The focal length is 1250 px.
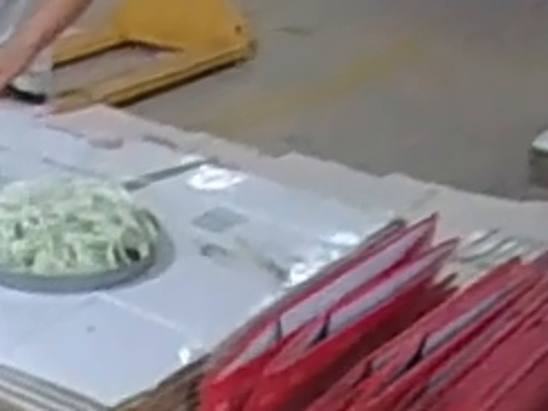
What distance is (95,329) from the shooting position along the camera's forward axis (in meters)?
0.88

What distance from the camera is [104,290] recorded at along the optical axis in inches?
36.16

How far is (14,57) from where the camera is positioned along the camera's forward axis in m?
1.92

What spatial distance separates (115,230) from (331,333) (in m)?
0.19

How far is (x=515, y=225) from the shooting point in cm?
158.3

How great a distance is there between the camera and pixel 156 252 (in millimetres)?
985

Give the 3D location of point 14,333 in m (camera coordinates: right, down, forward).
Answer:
(-0.181, 0.089, 0.857)

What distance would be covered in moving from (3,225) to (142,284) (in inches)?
4.68

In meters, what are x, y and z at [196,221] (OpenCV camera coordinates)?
(-0.066, 0.013, 1.066)

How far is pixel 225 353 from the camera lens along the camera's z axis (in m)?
0.89

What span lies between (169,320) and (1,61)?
3.673 ft

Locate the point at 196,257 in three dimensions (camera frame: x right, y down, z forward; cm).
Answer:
(-6.1, 4.1, 98.6)

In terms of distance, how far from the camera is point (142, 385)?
835mm

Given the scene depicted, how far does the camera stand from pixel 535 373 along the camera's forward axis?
34.98 inches

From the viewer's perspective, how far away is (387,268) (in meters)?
1.02
